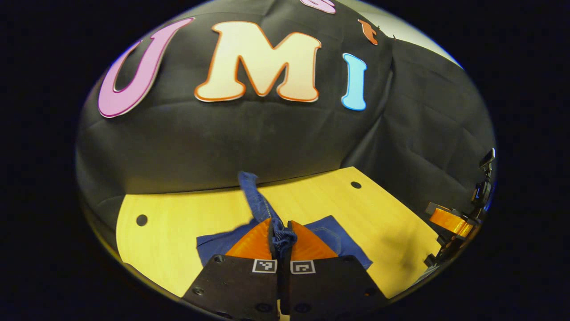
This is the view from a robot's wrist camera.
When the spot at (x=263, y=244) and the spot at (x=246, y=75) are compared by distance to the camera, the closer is the spot at (x=263, y=244).
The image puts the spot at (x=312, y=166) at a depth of 57.8 centimeters.
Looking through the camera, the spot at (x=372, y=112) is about 57.7 centimeters away.
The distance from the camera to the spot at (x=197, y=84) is 22.3 centimeters.
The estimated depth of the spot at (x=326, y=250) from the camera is 8.1 centimeters.
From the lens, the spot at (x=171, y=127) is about 24.4 centimeters away.
